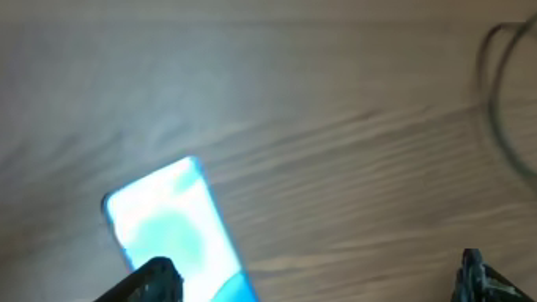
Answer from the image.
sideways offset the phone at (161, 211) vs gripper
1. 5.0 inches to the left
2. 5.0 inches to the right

1. 5.0 inches to the left

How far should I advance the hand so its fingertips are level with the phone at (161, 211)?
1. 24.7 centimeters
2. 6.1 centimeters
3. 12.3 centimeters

1. 24.7 centimeters

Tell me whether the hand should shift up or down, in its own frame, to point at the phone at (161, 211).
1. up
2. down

2. down

